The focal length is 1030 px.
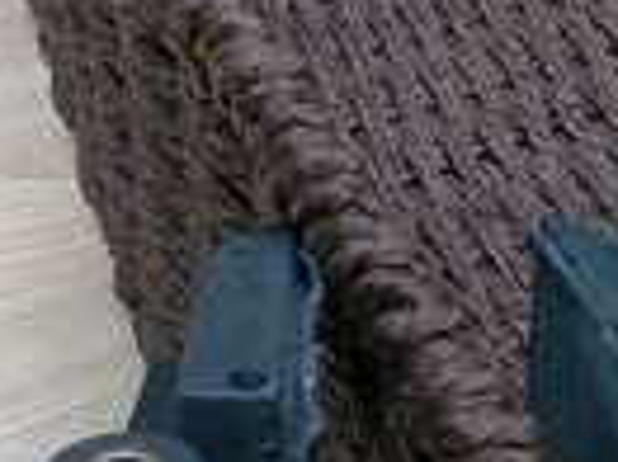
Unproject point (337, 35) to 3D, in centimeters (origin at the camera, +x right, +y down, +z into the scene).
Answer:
(0.8, -5.2, 27.4)

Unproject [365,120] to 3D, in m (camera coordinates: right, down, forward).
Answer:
(0.014, -0.027, 0.255)

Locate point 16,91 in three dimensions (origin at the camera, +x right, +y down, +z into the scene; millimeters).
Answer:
(-79, -38, 279)

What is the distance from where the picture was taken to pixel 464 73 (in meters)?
0.266

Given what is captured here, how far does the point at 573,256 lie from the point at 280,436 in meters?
0.036

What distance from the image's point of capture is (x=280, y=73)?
113mm

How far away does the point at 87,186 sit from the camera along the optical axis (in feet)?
0.791

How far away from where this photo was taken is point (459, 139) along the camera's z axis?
25.2 centimetres

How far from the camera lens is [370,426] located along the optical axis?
9.6 centimetres

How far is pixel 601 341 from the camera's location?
8.4cm

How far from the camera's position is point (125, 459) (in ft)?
0.238

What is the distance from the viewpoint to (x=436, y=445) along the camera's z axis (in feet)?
0.271

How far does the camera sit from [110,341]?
0.745 feet
